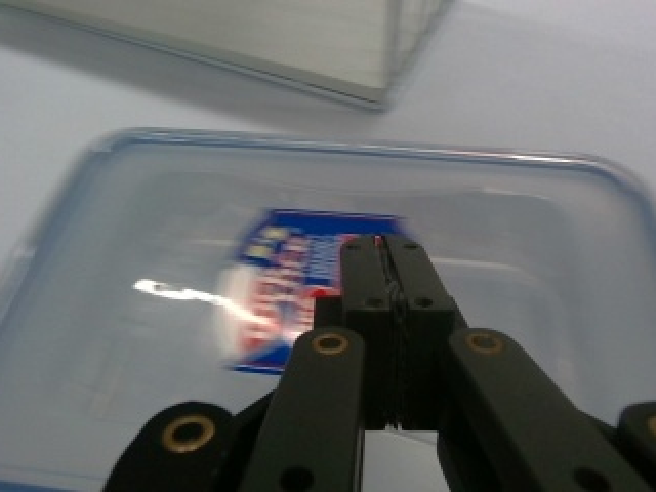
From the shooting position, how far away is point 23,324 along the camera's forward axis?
0.200 metres

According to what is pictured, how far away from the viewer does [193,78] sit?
0.298m

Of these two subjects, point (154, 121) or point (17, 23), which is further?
point (17, 23)

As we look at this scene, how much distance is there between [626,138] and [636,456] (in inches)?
10.13

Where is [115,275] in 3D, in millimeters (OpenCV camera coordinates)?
(-100, 14, 212)

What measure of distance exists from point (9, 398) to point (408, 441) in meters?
0.160

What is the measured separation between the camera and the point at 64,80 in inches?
11.97

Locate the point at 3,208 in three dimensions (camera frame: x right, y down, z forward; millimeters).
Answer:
(-173, -20, 240)

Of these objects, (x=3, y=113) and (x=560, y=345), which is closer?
(x=560, y=345)

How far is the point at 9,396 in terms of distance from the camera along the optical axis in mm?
182

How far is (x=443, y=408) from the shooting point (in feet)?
0.249

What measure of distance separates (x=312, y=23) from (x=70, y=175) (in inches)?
7.22

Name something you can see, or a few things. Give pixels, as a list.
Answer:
- blue label (306, 255)

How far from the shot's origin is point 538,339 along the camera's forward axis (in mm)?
185

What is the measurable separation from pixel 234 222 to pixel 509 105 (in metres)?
0.181

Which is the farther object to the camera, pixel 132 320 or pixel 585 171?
pixel 585 171

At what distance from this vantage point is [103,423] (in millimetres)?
174

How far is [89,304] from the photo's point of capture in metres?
0.204
